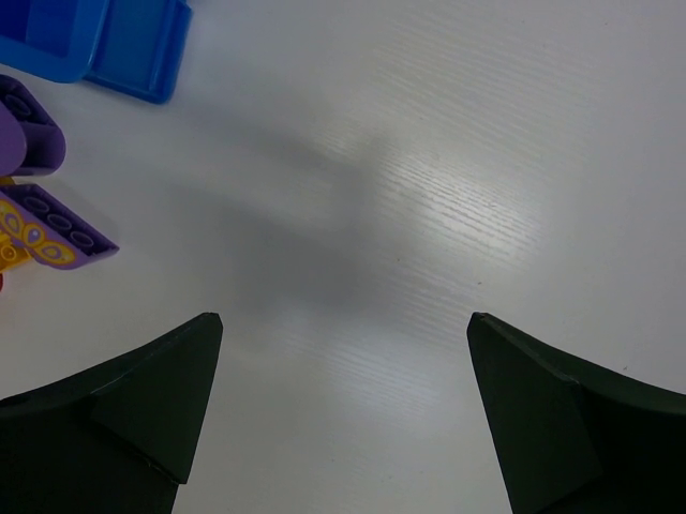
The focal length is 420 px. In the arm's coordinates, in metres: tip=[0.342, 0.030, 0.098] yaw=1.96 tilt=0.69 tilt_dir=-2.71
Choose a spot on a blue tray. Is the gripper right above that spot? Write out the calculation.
Blue tray: pixel (122, 45)
Going straight down, the gripper lands at: (351, 266)
Error right in the picture ≈ -0.102 m
Error up in the picture ≈ 0.112 m
Picture right, in the arm's axes = (cos(yaw), sin(yaw)) = (cos(1.96), sin(1.96)) = (-0.379, 0.925)
Picture up, in the arm's axes = (-sin(yaw), cos(yaw)) = (-0.925, -0.379)
Move = error right × picture right + error up × picture up = -0.102 × (-0.379, 0.925) + 0.112 × (-0.925, -0.379) = (-0.065, -0.137) m
Target = tip + move = (0.342, 0.030) + (-0.065, -0.137) = (0.277, -0.107) m
Length of the move = √((-0.065)² + (-0.137)²) = 0.152 m
Lined up (within 0.02 m)? 0.152 ≥ 0.02, so no
